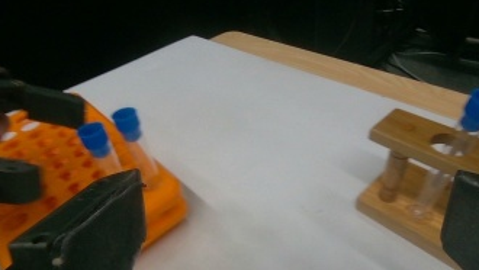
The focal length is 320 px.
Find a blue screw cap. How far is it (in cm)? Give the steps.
Pixel: (90, 132)
Endpoints: (87, 123), (103, 155)
Size in the image = √((103 − 87)² + (155 − 123)²) = 36 px
Physical size ≈ 2.2 cm
Depth = focal length × physical size ÷ size in the image = 320 × 2.2 ÷ 36 = 19.6 cm
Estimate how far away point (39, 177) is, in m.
0.166
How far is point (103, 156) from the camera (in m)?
0.202
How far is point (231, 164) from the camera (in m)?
0.329
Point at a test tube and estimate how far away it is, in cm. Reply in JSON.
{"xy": [125, 118], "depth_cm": 20.4}
